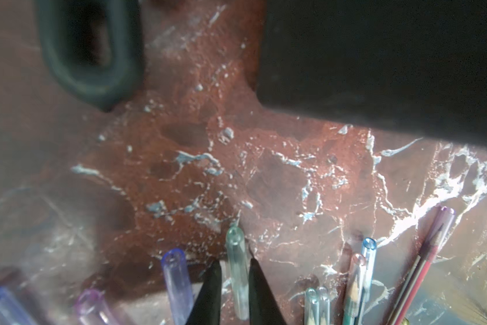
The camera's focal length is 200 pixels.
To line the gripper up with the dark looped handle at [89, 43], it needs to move 4.3 cm left.
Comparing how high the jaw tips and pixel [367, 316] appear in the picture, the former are higher.
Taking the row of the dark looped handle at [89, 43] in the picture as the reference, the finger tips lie below it.
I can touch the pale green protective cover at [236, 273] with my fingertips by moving 0.1 cm right, 0.5 cm down and 0.1 cm forward.
